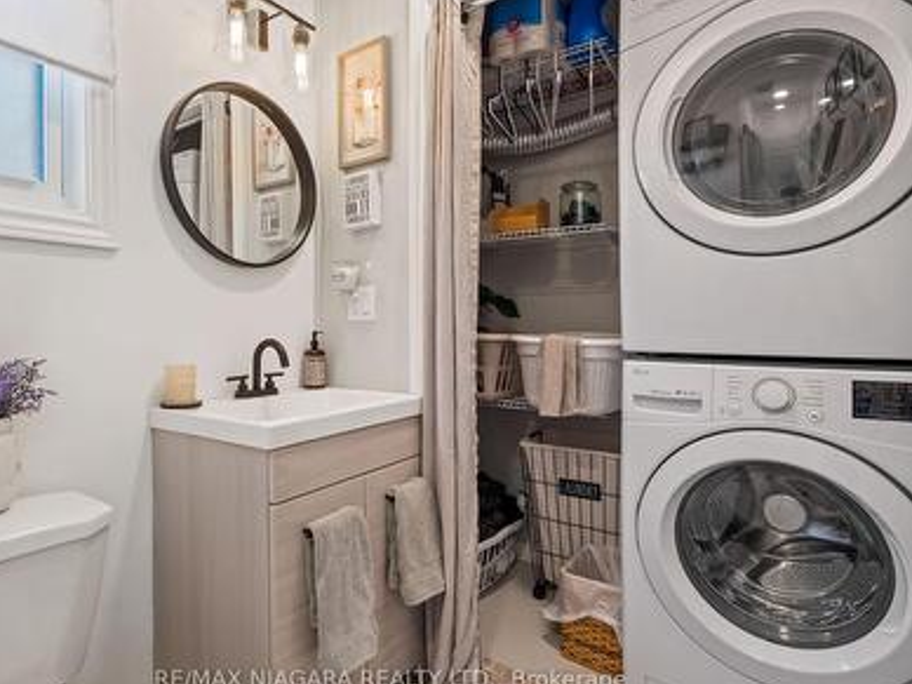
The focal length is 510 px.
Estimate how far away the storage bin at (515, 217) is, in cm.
203.4
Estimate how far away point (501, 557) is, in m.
2.102
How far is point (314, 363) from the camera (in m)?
1.842
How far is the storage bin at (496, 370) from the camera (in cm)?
193.5
